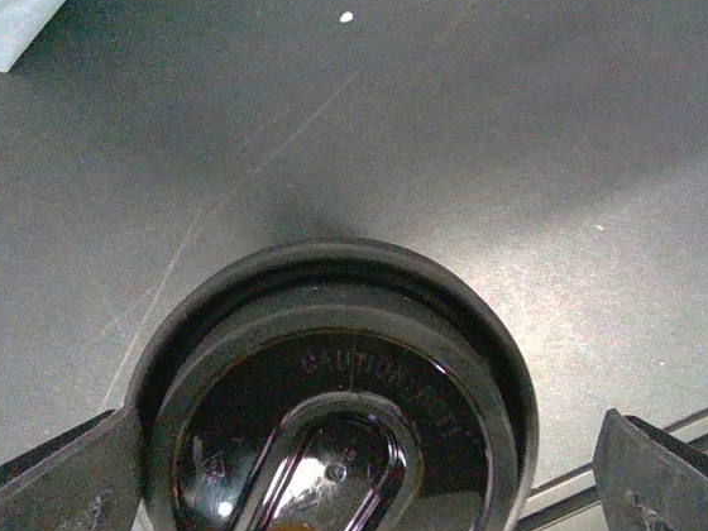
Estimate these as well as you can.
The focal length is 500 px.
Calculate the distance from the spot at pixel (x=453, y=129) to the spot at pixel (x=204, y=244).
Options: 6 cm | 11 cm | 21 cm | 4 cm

11 cm

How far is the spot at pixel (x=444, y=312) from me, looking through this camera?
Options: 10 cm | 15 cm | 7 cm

10 cm

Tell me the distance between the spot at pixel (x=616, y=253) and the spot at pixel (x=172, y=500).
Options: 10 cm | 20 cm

20 cm

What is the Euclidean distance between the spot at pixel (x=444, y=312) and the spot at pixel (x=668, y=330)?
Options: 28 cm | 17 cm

17 cm

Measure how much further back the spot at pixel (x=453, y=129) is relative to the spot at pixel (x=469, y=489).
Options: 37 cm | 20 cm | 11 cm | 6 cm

11 cm

